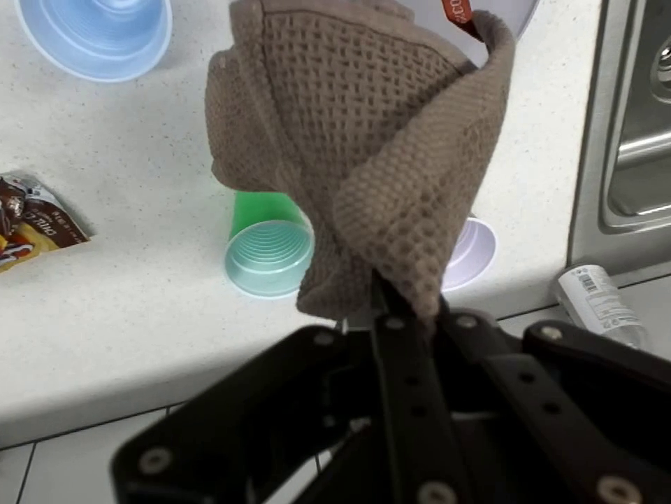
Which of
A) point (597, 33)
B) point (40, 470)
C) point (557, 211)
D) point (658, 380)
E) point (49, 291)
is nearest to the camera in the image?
point (658, 380)

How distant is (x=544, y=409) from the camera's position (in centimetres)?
9.0

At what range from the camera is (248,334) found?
0.682 m

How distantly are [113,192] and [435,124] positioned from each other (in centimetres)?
45.2

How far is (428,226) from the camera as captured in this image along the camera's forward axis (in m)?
0.140

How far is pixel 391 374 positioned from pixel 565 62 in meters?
0.530

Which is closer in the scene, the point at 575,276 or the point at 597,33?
the point at 597,33

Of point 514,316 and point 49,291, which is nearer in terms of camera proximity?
point 49,291

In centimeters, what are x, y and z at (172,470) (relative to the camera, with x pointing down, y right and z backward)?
(3.5, -2.6, -8.1)

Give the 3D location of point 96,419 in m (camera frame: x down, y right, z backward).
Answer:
(0.244, -0.348, -0.728)

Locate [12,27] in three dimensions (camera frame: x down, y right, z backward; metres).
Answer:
(-0.185, -0.267, -0.406)

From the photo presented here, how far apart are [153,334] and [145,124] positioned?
0.288m

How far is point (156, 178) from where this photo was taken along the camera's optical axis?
20.30 inches

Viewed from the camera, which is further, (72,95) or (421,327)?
(72,95)

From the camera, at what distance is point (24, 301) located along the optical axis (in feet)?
1.892

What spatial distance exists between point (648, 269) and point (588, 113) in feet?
1.024

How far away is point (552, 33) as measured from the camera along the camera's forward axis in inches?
19.92

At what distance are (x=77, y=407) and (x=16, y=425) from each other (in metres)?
0.090

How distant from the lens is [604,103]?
56.7 cm

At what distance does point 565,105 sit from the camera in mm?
558

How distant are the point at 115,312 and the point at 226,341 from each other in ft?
0.483

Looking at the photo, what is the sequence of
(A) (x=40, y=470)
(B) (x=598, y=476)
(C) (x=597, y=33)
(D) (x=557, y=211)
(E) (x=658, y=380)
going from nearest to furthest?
1. (B) (x=598, y=476)
2. (E) (x=658, y=380)
3. (C) (x=597, y=33)
4. (D) (x=557, y=211)
5. (A) (x=40, y=470)

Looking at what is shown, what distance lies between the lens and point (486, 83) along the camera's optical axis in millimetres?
155
